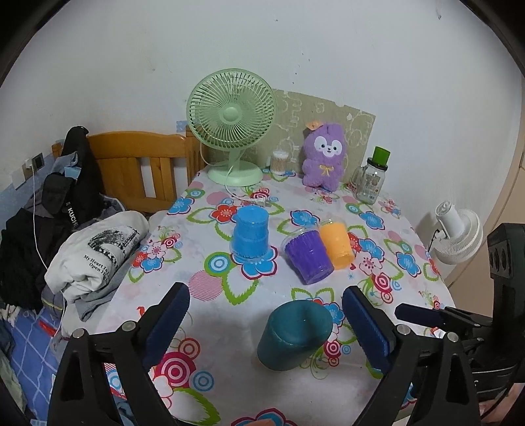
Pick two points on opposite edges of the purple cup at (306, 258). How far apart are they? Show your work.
Actual size ~ 6.2 cm
Opposite edges: (293, 265), (326, 249)
Apparent size = sqrt((326 - 293)**2 + (265 - 249)**2) = 37 px
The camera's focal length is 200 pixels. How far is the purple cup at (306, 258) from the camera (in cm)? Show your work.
Distance from the camera = focal length * actual size / apparent size = 200 * 6.2 / 37 = 33.5 cm
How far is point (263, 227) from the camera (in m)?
0.337
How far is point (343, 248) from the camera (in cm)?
34.0
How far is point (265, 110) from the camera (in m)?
0.424
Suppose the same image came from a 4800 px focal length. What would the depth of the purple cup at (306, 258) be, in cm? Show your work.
Distance from the camera = focal length * actual size / apparent size = 4800 * 6.2 / 37 = 804.3 cm
